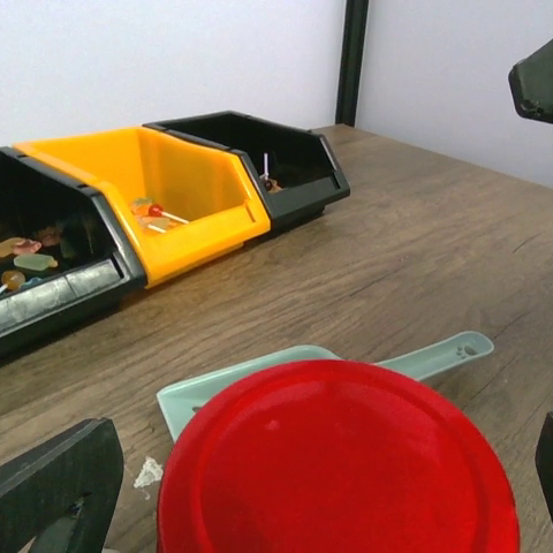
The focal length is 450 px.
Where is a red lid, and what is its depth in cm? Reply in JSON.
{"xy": [315, 455], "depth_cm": 8.5}
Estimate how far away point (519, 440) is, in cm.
24.8
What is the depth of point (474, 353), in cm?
28.7
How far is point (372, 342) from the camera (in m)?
0.31
